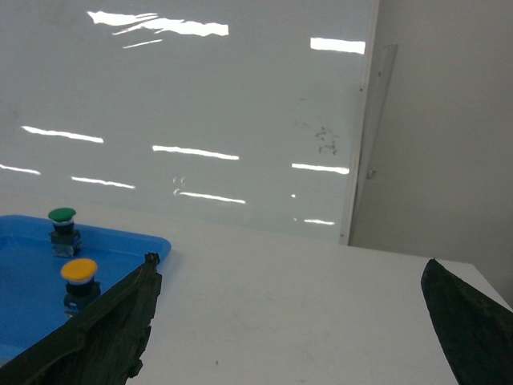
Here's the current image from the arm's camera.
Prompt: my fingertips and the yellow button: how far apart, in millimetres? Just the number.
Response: 363

